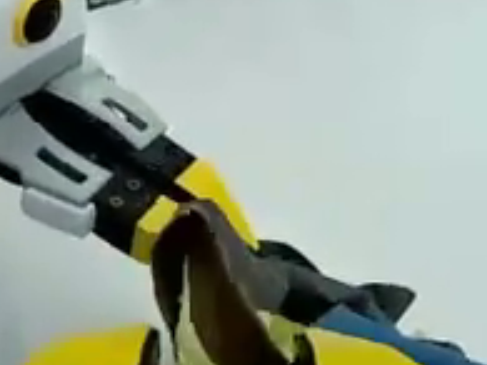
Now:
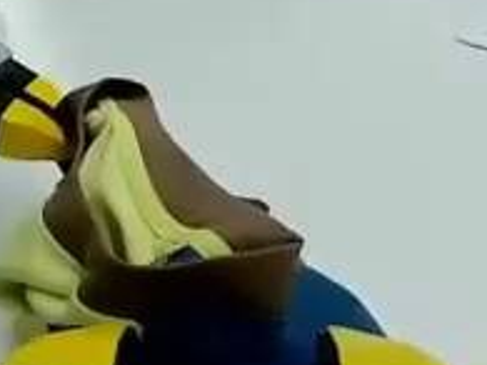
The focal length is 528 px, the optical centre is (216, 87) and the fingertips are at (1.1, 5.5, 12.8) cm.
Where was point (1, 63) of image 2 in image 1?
[148, 144]
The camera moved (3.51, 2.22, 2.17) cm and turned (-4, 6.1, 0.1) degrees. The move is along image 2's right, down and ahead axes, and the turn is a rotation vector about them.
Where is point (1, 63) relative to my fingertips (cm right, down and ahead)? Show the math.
In image 1: (148, 144)
Lens distortion: too large to triangulate
Depth ≈ 27.5 cm
Right of the camera ≈ -11.9 cm
Down from the camera ≈ -1.3 cm
From the fingertips = (right, down, depth) - fingertips = (-11.9, -1.3, 27.5) - (1.1, 5.5, 12.8) = (-13.0, -6.8, 14.7) cm
Between the fingers? no
